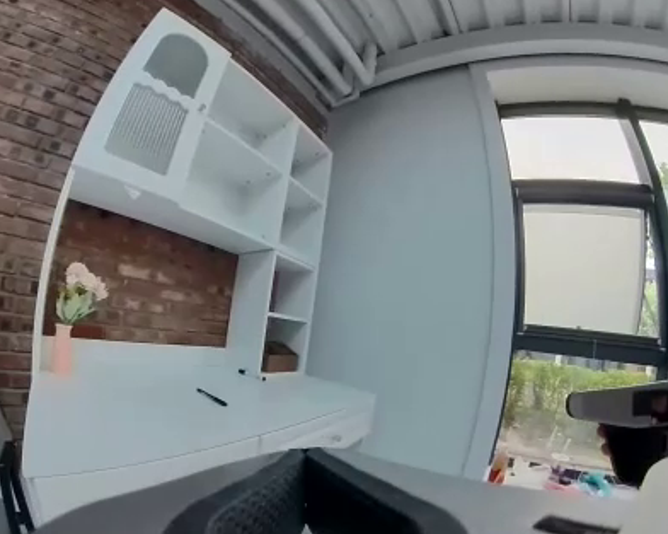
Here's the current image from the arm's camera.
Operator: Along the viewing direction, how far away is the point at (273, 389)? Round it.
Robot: ~75 cm.
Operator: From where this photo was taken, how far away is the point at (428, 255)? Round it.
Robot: ~129 cm.
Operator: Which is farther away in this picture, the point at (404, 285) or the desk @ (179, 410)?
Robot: The point at (404, 285).
